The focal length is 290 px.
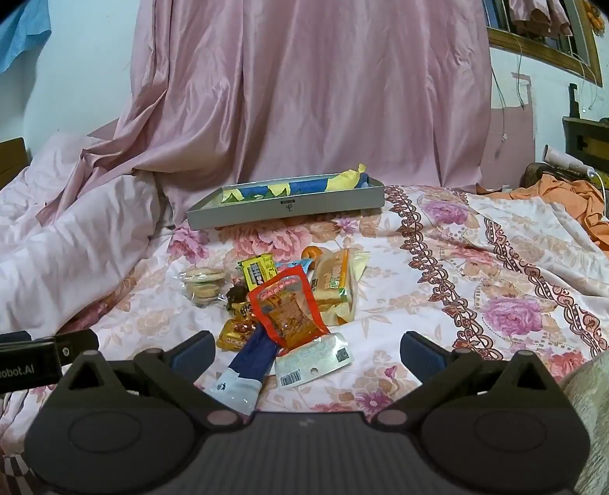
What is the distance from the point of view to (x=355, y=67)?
2.105 feet

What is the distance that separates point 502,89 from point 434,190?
585 millimetres

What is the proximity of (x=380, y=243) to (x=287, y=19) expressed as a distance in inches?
27.18

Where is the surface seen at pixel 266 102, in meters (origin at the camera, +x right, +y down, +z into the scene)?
(-0.106, -0.404, 0.724)

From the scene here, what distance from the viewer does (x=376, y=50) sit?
2.030 feet

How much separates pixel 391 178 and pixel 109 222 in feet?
2.387

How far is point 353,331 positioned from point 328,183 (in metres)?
0.455

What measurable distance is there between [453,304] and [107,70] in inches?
48.99

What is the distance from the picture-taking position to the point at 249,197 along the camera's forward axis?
0.679m

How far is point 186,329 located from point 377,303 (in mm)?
248

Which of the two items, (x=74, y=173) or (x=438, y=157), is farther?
(x=438, y=157)

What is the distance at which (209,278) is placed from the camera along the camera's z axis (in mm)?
413

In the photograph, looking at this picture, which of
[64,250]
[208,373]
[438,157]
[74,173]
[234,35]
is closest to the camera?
[208,373]

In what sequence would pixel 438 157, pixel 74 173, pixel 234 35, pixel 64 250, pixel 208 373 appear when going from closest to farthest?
pixel 208 373 → pixel 64 250 → pixel 74 173 → pixel 234 35 → pixel 438 157

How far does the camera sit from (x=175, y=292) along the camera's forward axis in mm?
429

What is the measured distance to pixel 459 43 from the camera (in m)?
0.584

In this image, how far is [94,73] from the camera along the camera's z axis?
0.730 metres

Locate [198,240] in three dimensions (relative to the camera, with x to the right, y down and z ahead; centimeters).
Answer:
(-20.7, -1.6, 53.8)

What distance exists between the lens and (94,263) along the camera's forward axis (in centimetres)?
37.8

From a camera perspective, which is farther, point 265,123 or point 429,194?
point 265,123

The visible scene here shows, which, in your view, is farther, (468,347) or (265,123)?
(265,123)

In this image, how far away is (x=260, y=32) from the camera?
22.71 inches

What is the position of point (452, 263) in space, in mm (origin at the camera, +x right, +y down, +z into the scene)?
(230, 22, 406)
